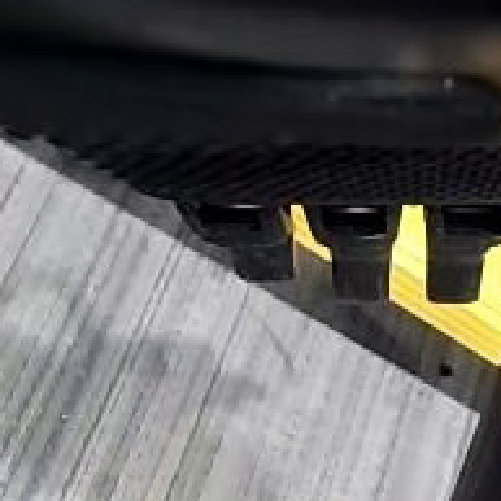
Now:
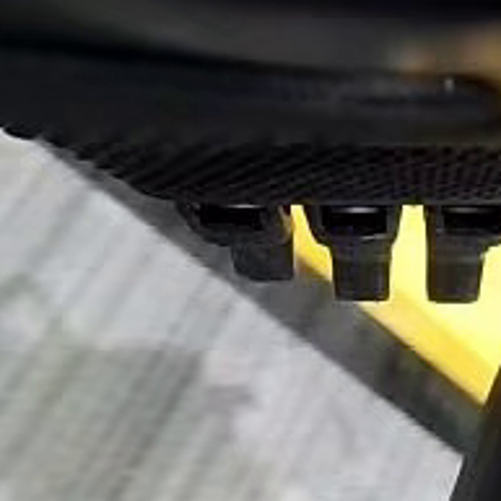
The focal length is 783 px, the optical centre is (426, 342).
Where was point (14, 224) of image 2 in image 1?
out of view
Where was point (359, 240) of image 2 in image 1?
on the gripper
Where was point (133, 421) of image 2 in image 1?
[68, 368]
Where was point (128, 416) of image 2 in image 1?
[62, 363]
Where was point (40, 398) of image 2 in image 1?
out of view
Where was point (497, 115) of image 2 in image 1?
on the gripper
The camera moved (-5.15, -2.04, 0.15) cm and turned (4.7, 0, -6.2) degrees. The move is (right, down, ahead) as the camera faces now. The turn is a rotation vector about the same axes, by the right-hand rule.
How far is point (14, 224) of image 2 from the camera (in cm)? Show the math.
Match in image 1: out of view, so can't triangulate
Depth by eye ≈ 54.7 cm
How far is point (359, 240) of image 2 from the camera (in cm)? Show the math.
Match in image 1: it moves with the camera, so can't triangulate
Depth by eye ≈ 14.6 cm
